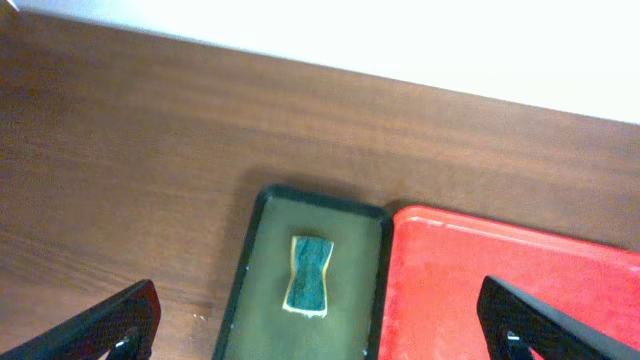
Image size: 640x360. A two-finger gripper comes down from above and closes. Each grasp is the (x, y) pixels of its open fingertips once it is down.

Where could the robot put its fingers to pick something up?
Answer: [[281, 271], [332, 278]]

